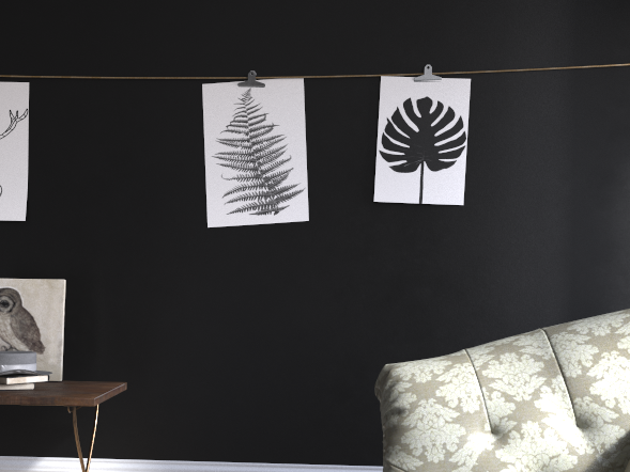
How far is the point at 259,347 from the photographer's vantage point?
4310mm

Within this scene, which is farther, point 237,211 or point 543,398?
point 237,211

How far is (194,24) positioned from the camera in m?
4.38

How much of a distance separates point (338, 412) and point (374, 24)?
69.8 inches

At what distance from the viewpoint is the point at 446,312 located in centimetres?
430

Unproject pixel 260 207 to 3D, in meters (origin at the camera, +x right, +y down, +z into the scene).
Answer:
(-0.25, -0.13, 4.33)

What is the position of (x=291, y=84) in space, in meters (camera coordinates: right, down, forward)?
(-0.11, -0.69, 4.36)

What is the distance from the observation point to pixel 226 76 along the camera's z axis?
437 centimetres

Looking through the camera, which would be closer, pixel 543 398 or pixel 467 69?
pixel 543 398

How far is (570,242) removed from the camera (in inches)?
169

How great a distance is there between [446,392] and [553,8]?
96.8 inches

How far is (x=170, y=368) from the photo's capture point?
431 centimetres

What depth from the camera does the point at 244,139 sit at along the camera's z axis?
171 inches

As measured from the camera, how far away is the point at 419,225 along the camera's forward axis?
14.2 feet

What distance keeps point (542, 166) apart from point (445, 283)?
681 mm

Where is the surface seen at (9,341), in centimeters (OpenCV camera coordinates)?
(-132, 45, 402)

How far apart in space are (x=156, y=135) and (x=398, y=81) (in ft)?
3.70

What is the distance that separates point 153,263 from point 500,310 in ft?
5.22

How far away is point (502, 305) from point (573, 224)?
0.48m

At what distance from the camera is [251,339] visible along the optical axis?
14.1 feet
